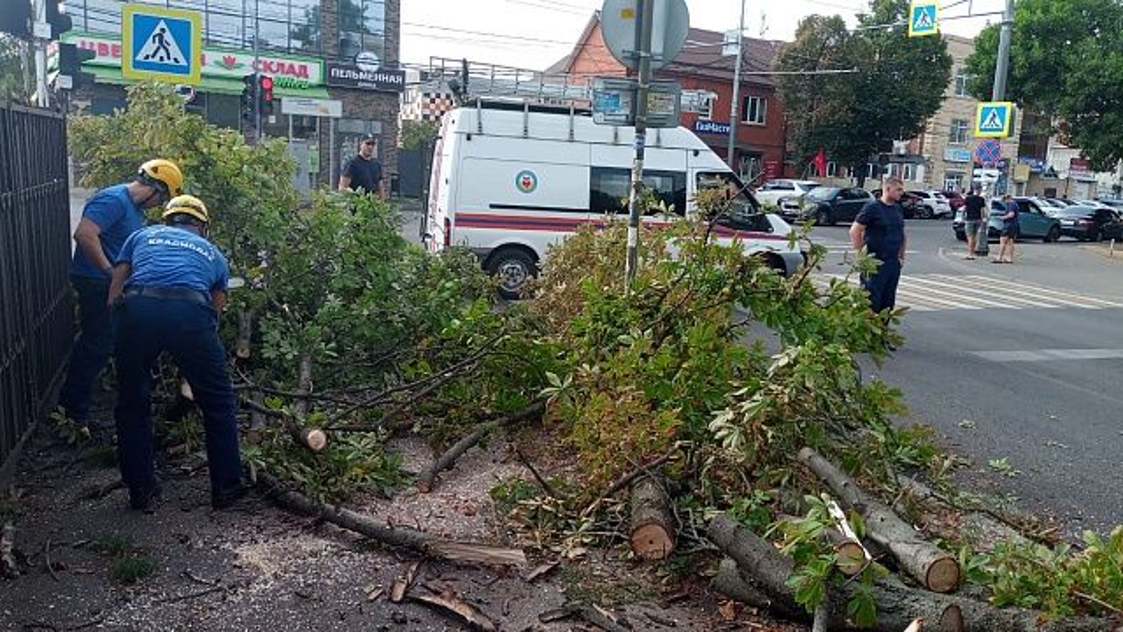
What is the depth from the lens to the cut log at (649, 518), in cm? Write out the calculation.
Edges: (649, 475), (653, 560)
Actual size across the line of sight ≈ 39.3 cm
Apparent size = √((653 − 649)² + (560 − 475)²) = 85 px
Focal length ≈ 970 px
Distance = focal length × actual size / apparent size = 970 × 39.3 / 85 = 448.5 cm
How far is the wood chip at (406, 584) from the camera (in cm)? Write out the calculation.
Edges: (417, 561), (392, 602)
Actual size across the line of sight ≈ 20.9 cm
Apparent size = √((417 − 392)² + (602 − 561)²) = 48 px
Distance = focal length × actual size / apparent size = 970 × 20.9 / 48 = 422.4 cm
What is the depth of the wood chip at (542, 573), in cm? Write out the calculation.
Edges: (524, 579), (559, 562)
Actual size across the line of sight ≈ 17.5 cm
Apparent size = √((559 − 524)² + (579 − 562)²) = 39 px
Distance = focal length × actual size / apparent size = 970 × 17.5 / 39 = 435.3 cm
